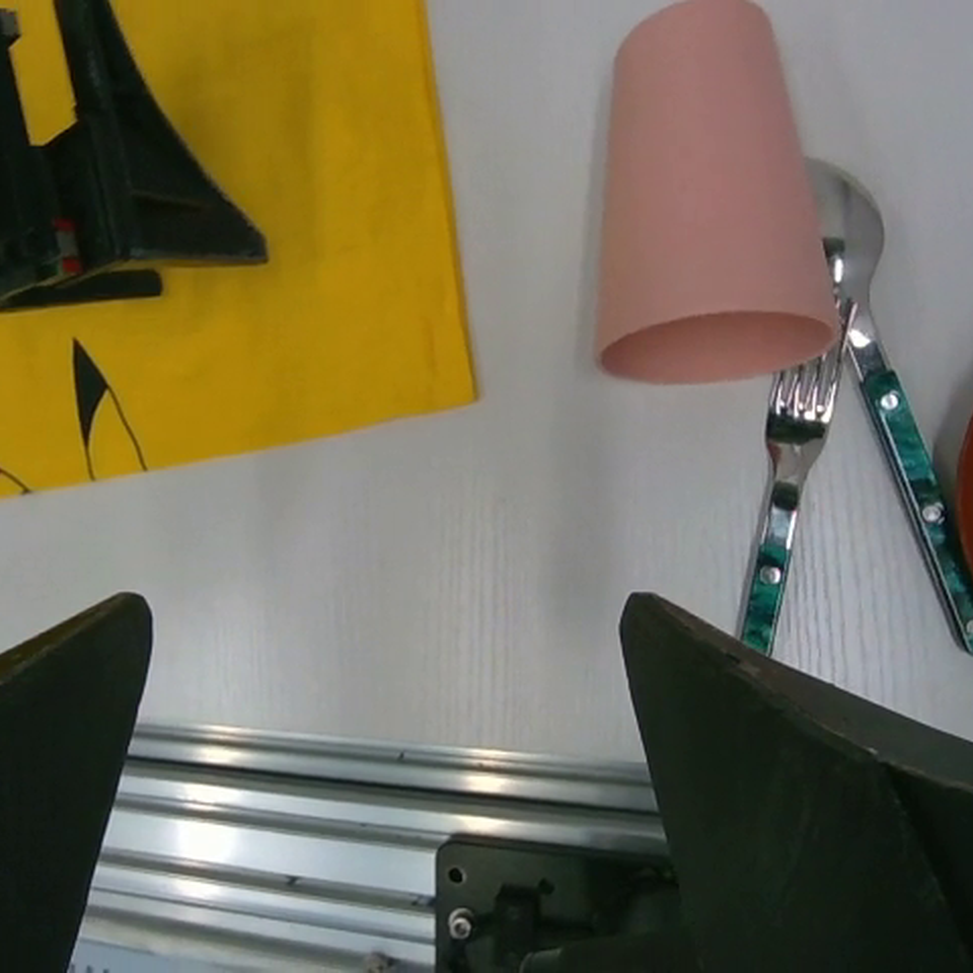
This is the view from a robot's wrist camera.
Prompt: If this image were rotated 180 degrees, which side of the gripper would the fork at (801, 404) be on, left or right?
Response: left

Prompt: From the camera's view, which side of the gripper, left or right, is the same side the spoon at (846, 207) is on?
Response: right

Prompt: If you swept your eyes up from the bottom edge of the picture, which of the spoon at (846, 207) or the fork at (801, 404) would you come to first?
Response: the fork

